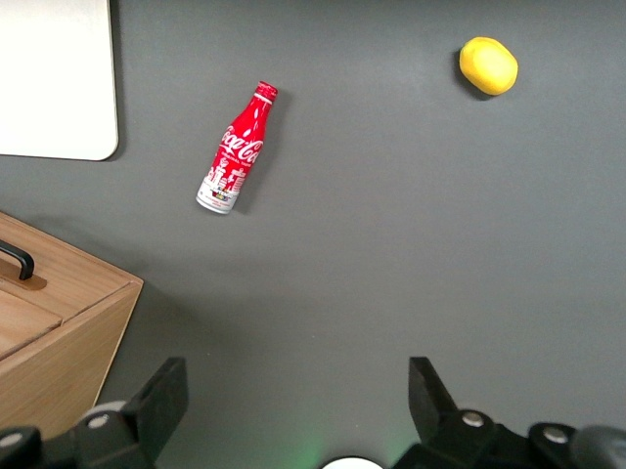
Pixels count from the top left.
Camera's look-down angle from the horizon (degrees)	77
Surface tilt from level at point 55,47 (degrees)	1
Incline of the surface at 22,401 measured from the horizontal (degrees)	90
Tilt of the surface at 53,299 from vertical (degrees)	1
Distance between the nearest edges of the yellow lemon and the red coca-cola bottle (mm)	238
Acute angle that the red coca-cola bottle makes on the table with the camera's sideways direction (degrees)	62
